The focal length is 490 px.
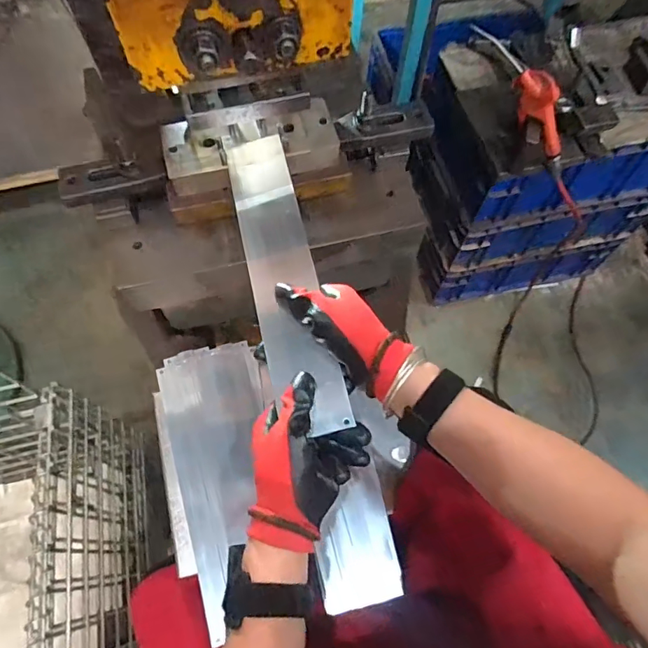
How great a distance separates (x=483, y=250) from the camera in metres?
1.08

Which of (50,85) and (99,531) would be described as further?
(50,85)

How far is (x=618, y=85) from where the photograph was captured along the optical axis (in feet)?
3.02

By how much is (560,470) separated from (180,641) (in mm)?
457

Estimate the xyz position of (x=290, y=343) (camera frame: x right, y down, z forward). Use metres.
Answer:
(-0.029, 0.017, 0.427)

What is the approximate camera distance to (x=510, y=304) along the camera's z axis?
1247 mm

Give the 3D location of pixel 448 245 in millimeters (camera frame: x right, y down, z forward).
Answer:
(286, -181, 1124)

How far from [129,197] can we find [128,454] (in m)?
0.56

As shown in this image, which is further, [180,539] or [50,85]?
[50,85]

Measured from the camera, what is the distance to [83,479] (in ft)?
2.40

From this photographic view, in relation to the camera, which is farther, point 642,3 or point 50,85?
point 50,85

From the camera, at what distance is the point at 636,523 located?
1.034 feet

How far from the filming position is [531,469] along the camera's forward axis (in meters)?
0.35

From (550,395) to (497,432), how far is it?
924 millimetres

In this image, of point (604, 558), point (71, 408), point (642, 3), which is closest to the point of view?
point (604, 558)

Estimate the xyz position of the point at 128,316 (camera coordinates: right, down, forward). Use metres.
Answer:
(-0.277, -0.010, 0.684)

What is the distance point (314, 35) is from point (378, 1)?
5.227ft

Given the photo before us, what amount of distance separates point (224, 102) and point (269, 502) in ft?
1.18

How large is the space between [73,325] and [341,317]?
3.273 feet

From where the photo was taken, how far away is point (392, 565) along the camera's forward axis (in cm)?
50.7

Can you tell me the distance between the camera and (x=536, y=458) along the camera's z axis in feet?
1.16

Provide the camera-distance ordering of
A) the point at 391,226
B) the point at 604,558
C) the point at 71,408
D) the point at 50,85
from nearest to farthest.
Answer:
the point at 604,558 → the point at 391,226 → the point at 71,408 → the point at 50,85

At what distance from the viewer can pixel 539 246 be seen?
1123mm
